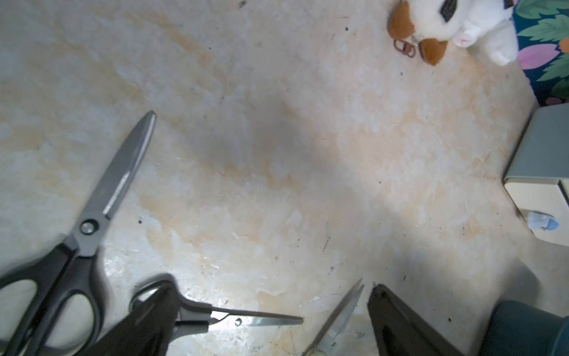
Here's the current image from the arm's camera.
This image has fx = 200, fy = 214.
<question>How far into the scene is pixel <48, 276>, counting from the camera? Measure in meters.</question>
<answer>~0.123 m</answer>
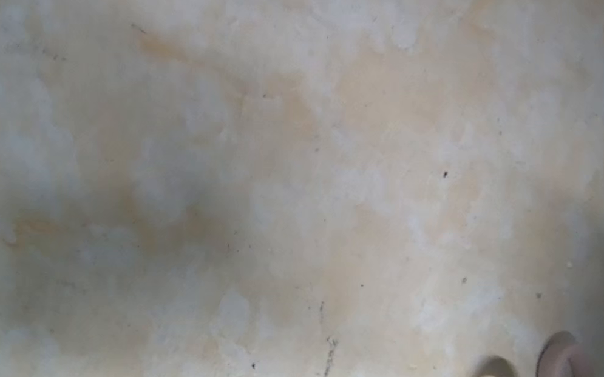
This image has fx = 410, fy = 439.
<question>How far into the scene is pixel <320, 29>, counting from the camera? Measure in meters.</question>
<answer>~0.172 m</answer>
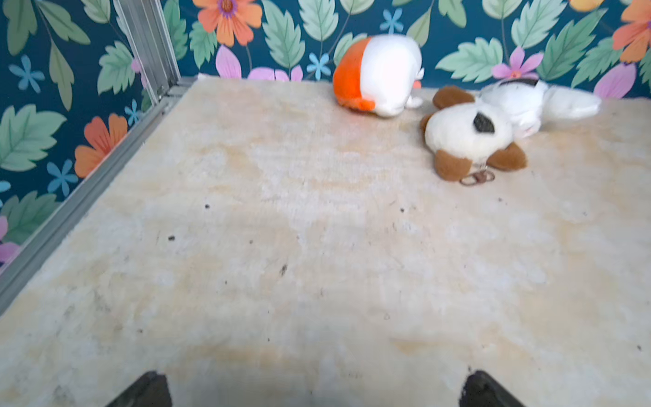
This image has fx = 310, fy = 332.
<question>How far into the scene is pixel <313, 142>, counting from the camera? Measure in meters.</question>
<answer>~0.310 m</answer>
